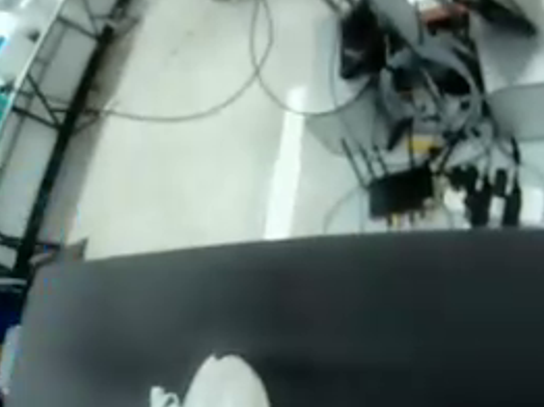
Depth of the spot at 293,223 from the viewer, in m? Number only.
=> 1.53
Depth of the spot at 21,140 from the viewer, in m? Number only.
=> 3.09
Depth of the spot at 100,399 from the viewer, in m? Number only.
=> 0.62
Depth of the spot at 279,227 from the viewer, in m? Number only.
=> 1.57
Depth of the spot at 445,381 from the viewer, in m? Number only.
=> 0.35
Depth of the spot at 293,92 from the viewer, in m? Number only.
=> 1.89
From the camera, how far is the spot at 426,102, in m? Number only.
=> 1.23
